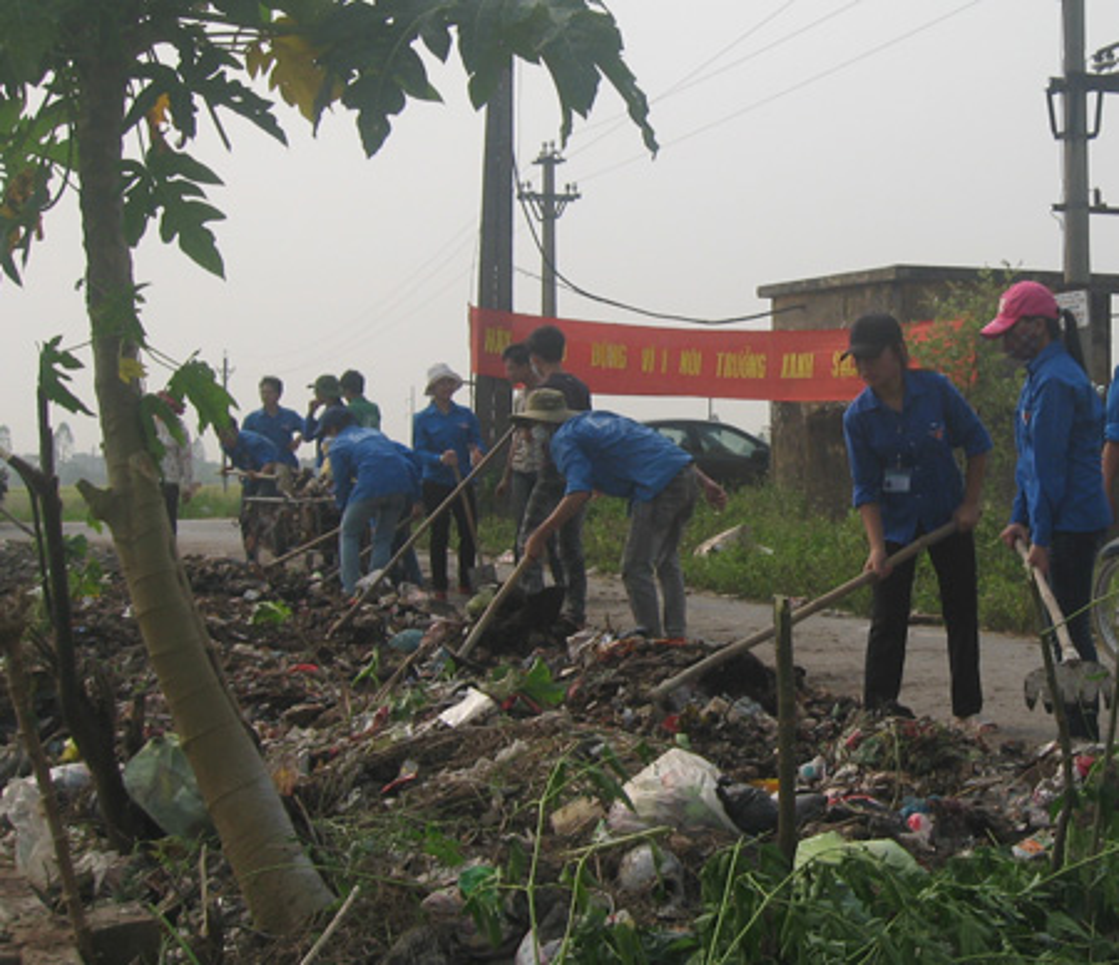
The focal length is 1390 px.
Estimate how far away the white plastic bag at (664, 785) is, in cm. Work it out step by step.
Edge pixels: (607, 822), (733, 822)
Actual size: about 34.1 cm
Size in pixels = 733 - 607 = 126 px
Depth = focal length * actual size / size in pixels = 1390 * 34.1 / 126 = 376.2 cm
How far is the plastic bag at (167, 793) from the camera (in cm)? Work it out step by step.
Edge pixels: (147, 741), (195, 838)
Actual size: about 29.5 cm
Size in pixels = sqrt((195 - 147)^2 + (838 - 741)^2) = 108 px
Depth = focal length * actual size / size in pixels = 1390 * 29.5 / 108 = 379.7 cm
